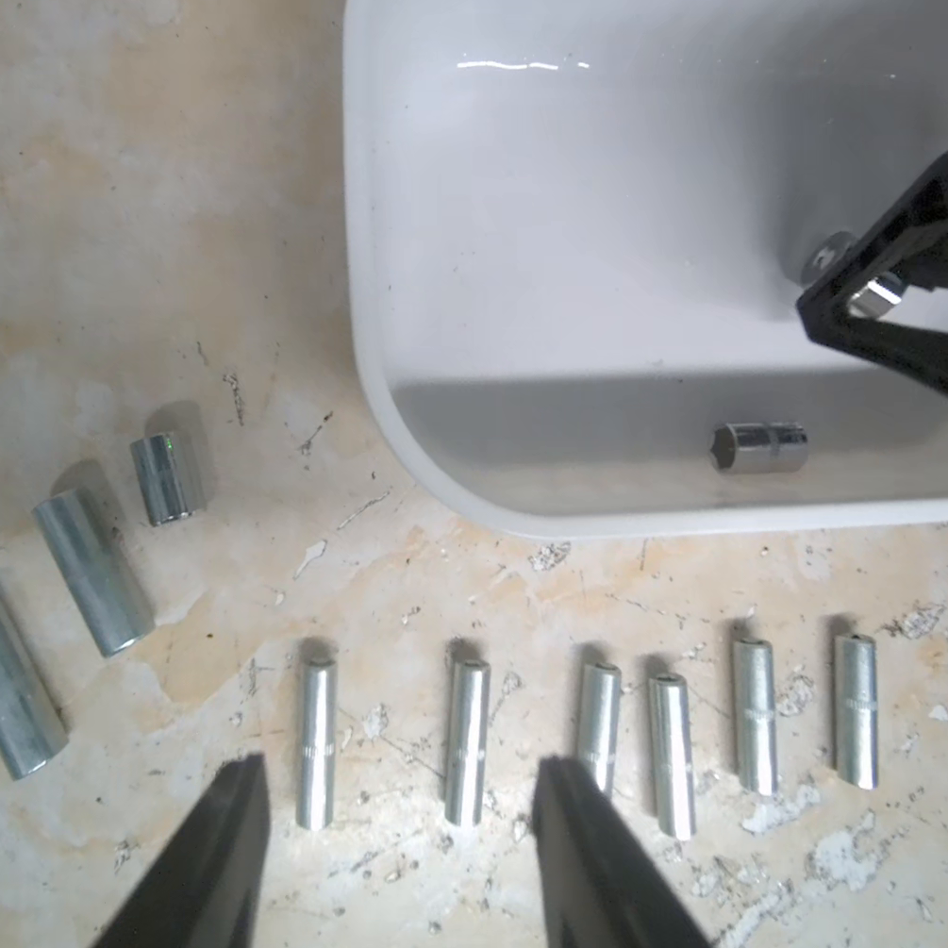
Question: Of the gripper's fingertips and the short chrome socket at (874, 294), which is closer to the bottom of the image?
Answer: the gripper's fingertips

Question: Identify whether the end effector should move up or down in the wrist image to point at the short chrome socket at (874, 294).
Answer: up

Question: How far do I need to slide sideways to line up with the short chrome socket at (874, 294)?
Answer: 12.7 cm to the right

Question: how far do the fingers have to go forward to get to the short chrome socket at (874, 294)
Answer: 11.1 cm

